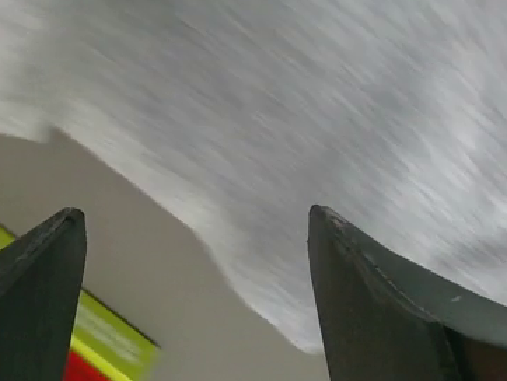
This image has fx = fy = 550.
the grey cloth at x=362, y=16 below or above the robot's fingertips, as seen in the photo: above
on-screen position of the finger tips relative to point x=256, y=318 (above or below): above
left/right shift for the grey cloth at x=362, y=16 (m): right by 0.046
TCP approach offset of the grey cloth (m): 0.045
